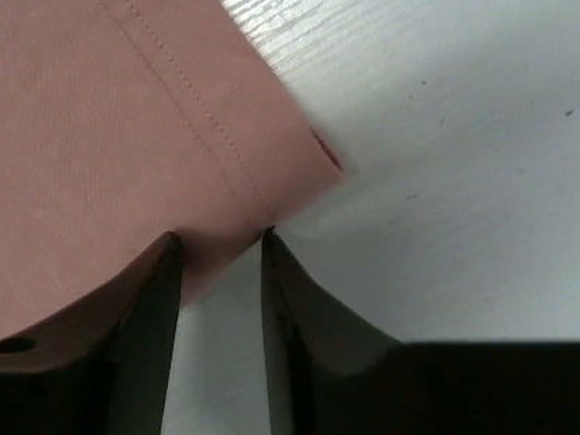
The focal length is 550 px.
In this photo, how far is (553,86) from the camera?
0.144 meters

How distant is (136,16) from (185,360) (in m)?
0.098

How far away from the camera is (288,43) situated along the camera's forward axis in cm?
14.2

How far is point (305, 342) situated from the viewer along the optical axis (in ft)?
0.261

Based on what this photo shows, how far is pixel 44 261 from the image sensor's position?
15.5 cm

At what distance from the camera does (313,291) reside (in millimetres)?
104

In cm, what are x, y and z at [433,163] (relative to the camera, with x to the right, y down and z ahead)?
(3.8, -1.4, 14.8)

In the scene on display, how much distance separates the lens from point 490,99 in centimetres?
14.4

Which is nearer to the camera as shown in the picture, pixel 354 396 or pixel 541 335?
pixel 354 396

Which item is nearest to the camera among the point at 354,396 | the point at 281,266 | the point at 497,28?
the point at 354,396

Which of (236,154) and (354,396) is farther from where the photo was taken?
(236,154)

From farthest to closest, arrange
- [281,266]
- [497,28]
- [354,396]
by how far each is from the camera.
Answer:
[497,28] → [281,266] → [354,396]

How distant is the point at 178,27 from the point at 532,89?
9.2cm

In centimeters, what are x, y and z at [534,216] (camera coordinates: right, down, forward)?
(6.4, 0.0, 15.1)

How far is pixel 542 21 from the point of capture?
14.0 cm

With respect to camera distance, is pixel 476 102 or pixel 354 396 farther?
pixel 476 102

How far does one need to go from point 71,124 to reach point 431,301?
0.110 m

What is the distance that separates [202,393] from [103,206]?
0.204 feet

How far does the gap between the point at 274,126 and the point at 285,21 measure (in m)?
0.027

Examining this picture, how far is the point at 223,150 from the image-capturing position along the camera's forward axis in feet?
0.484

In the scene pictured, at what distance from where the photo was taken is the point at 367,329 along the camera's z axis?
0.289ft

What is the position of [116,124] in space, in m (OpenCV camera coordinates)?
(-0.047, -0.025, 0.146)

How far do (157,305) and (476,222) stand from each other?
0.089 m
